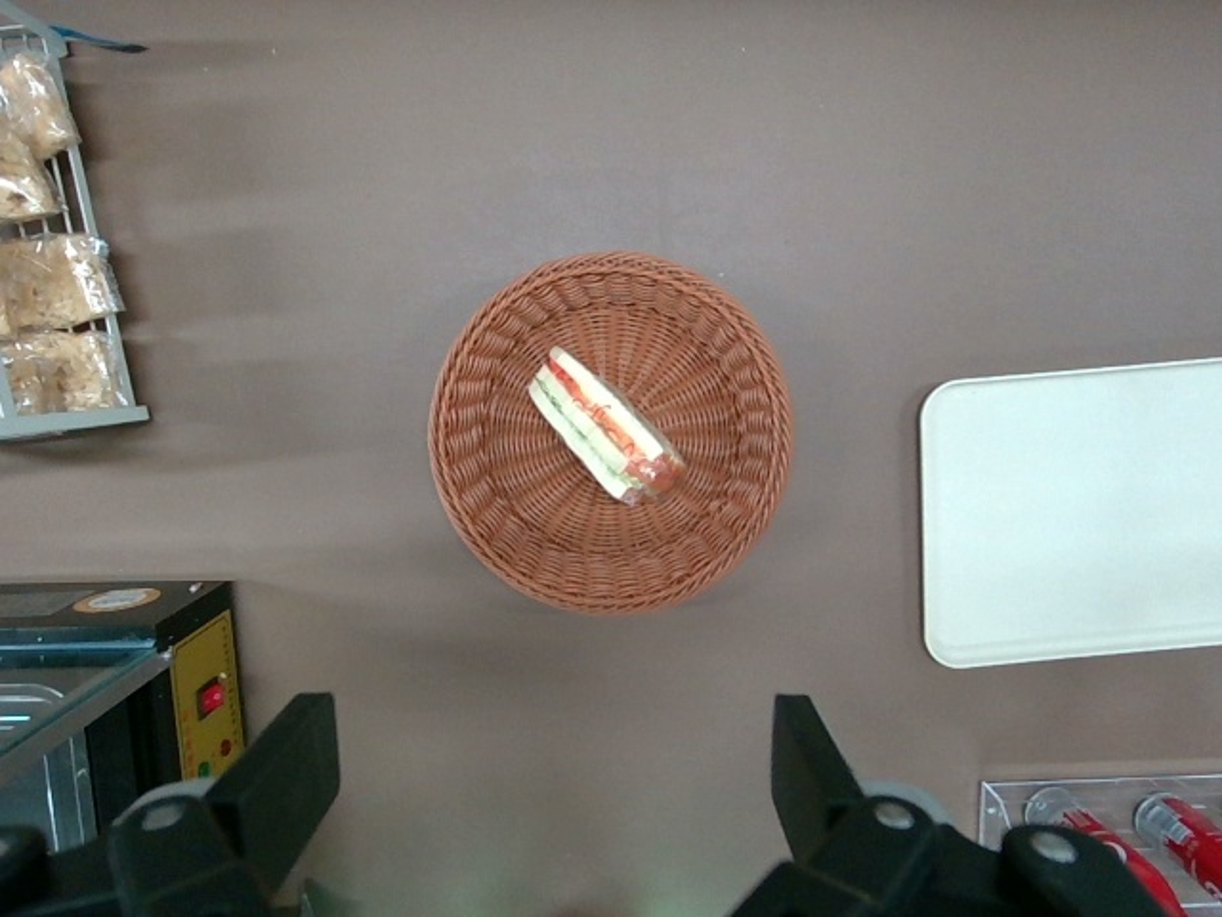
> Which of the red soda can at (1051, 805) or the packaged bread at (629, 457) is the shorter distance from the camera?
the packaged bread
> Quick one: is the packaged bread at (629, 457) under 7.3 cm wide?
yes
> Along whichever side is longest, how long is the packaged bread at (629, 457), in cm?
~13.4 cm
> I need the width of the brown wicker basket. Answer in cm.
~27.4 cm
